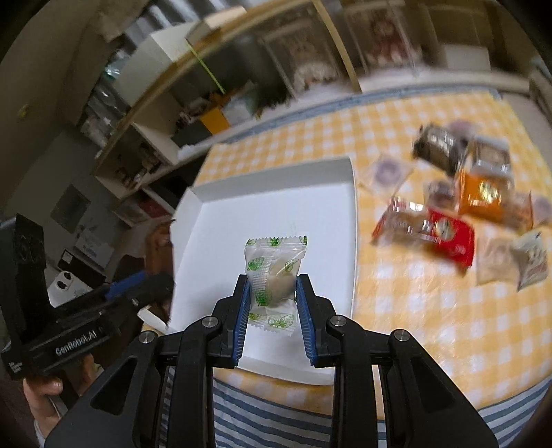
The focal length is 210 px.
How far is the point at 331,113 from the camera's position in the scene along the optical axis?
39.2cm

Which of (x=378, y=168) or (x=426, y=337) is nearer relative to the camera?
(x=426, y=337)

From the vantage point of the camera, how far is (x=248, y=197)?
14.85 inches

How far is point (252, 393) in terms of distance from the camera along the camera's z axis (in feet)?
0.65

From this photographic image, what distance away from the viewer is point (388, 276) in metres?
0.21

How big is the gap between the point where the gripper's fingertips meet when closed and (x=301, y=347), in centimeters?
13.3

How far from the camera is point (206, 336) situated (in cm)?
6.6

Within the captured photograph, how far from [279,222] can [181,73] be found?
1.606 ft

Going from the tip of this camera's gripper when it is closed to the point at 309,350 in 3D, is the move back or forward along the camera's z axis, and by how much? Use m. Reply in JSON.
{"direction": "back", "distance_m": 0.063}

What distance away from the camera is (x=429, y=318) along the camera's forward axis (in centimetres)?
16.2

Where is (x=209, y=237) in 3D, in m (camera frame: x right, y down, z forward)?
(-0.109, 0.020, 0.370)

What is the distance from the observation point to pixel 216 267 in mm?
325

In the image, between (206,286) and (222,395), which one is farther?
(206,286)

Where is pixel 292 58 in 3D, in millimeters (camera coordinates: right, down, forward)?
(57, -440, 421)

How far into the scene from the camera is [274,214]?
32.9 centimetres

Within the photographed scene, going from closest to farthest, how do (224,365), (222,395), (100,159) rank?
1. (224,365)
2. (222,395)
3. (100,159)

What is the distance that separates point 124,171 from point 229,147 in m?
0.99

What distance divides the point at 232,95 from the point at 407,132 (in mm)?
585

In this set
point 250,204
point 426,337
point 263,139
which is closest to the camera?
point 426,337

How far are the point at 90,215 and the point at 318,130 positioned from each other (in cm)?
194.8

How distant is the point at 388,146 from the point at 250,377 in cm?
39.0

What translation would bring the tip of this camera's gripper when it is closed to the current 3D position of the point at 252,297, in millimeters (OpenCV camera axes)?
(-11, 2, -20)

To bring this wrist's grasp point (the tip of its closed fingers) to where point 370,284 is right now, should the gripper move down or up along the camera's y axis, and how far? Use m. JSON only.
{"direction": "down", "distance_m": 0.030}

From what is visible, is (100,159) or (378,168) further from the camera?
(100,159)

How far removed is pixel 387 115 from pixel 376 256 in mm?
275

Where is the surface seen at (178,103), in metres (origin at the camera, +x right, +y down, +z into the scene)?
(-0.408, -0.550, 0.761)

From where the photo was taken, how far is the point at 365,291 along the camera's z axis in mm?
216
